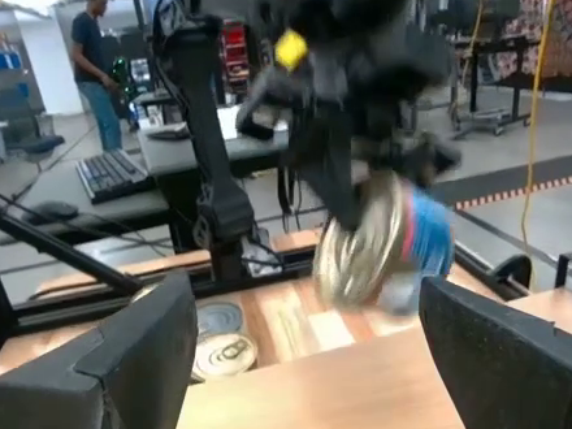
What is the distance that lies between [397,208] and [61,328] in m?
0.595

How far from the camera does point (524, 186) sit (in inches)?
123.86

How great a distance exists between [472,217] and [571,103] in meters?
3.722

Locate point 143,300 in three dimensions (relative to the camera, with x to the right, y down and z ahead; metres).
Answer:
(-0.030, 0.018, 0.088)

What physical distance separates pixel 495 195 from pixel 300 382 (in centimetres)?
313.7

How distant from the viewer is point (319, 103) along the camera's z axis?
0.983ft

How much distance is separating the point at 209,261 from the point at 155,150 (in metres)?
0.462

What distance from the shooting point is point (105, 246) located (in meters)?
0.905

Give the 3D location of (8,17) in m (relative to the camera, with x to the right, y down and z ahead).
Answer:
(-3.132, -2.221, 4.622)

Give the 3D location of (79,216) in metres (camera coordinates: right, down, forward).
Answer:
(-0.449, 0.004, 0.900)

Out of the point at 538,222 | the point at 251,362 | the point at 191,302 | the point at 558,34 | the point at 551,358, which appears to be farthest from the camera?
the point at 558,34

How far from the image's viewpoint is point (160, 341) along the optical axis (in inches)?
3.05

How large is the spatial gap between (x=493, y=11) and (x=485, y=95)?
4.347ft

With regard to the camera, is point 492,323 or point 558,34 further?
point 558,34

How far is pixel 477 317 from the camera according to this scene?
81 mm

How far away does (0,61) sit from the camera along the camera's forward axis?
4.654 meters

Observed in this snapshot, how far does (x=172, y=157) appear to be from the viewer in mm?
999

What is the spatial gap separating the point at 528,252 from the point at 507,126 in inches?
112.11

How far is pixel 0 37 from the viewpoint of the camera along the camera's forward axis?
462.0 cm

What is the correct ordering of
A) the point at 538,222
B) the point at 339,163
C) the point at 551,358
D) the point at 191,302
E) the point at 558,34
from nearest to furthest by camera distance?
the point at 551,358
the point at 191,302
the point at 339,163
the point at 538,222
the point at 558,34

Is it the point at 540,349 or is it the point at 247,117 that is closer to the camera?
the point at 540,349

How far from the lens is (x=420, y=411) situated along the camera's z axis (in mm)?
265
